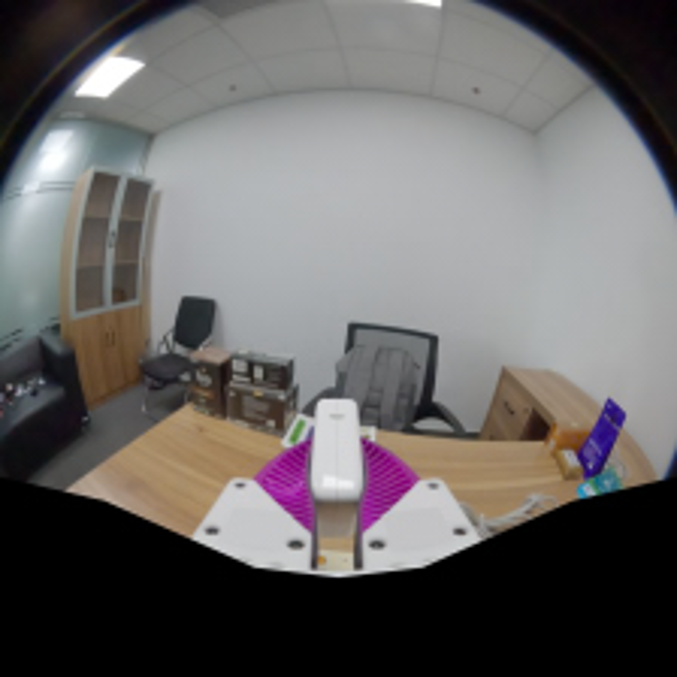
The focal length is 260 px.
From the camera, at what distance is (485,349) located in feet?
5.24

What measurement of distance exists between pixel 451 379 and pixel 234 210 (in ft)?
6.33

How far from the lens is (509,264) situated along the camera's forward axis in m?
1.45

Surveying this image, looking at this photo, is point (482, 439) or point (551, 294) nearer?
point (482, 439)

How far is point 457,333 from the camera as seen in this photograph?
63.19 inches

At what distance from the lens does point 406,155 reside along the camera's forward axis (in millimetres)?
1379

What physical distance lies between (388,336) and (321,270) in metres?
0.73

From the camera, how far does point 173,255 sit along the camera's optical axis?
5.805 ft

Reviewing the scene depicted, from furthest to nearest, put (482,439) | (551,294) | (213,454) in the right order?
(551,294), (482,439), (213,454)

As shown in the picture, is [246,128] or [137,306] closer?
[246,128]

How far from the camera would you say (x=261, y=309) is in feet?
5.78

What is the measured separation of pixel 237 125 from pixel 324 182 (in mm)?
990

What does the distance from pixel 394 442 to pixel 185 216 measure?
2122mm

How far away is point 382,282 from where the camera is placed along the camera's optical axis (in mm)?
1607

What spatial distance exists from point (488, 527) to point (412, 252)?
1523 mm

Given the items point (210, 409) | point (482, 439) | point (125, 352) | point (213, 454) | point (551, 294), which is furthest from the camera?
point (125, 352)

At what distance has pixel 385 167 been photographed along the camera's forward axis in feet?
4.67

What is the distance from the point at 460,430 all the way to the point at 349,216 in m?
1.35

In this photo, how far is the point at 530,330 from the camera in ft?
4.96

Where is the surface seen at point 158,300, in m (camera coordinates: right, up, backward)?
(-1.561, 0.319, -1.885)

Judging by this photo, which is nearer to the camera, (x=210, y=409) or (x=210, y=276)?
(x=210, y=409)

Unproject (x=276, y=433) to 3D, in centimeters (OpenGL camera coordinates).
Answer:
(-13.6, -20.9, -53.9)

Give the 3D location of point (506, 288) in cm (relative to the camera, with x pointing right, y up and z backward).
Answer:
(111.4, 32.6, -148.6)
